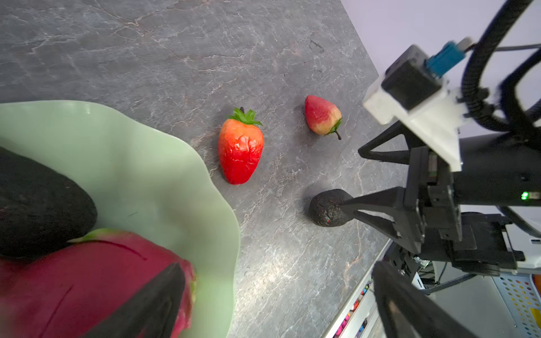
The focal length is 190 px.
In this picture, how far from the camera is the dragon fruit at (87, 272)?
~10.8cm

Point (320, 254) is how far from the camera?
~28.4cm

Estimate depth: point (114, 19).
~23.1cm

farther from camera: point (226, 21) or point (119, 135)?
point (226, 21)

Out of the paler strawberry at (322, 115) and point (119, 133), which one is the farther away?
the paler strawberry at (322, 115)

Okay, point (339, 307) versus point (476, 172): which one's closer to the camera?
point (476, 172)

